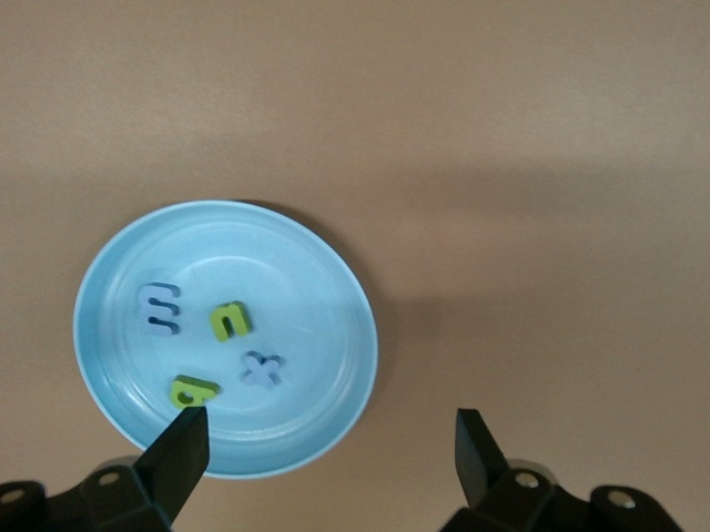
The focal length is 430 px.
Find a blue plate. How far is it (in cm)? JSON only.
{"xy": [286, 357], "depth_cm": 30.7}
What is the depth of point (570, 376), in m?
0.32
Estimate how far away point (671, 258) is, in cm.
30.0
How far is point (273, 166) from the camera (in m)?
0.28
